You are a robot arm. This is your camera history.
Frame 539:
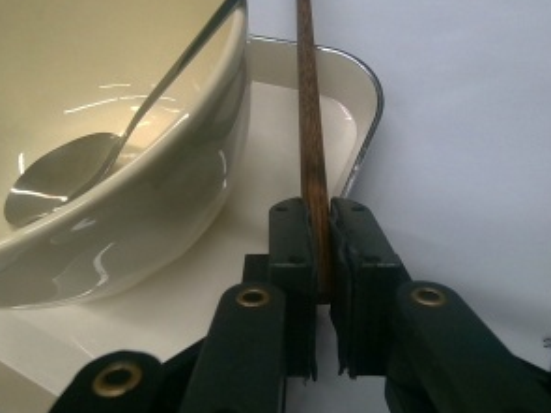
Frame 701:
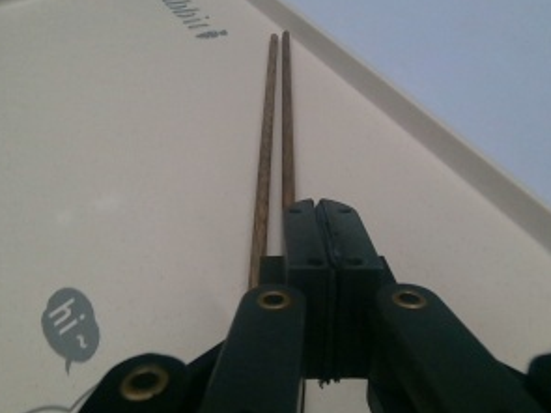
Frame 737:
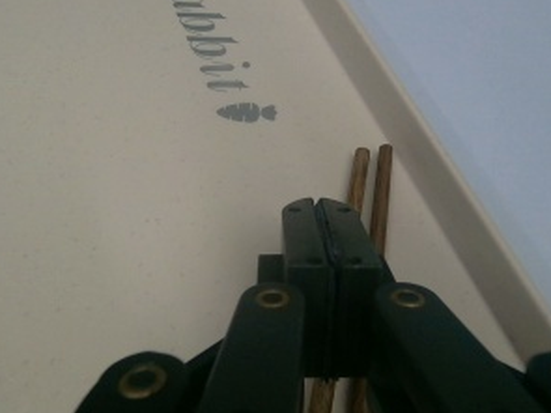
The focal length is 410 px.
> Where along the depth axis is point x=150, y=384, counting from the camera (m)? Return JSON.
{"value_m": 0.055}
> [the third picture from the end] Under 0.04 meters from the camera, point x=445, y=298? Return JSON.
{"value": false}
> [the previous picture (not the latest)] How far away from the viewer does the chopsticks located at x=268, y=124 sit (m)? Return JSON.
{"value_m": 0.212}
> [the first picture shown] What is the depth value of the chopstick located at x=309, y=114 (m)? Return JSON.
{"value_m": 0.130}
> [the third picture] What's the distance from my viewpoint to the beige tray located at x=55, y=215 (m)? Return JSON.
{"value_m": 0.123}
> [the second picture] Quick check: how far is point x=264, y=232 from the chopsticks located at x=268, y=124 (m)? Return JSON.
{"value_m": 0.066}
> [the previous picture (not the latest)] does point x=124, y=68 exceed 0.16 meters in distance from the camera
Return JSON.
{"value": true}
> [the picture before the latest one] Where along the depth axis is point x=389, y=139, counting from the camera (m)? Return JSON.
{"value_m": 0.202}
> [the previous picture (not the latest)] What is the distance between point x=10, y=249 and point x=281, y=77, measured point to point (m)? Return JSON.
{"value_m": 0.160}
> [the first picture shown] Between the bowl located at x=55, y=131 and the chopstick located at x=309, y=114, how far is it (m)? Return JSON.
{"value_m": 0.100}
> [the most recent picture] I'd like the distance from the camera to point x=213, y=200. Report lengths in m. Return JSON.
{"value_m": 0.127}
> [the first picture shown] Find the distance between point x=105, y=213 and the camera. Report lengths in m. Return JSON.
{"value_m": 0.074}
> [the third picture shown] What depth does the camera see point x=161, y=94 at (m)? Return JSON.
{"value_m": 0.143}
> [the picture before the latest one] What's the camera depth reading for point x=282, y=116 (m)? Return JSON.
{"value_m": 0.215}
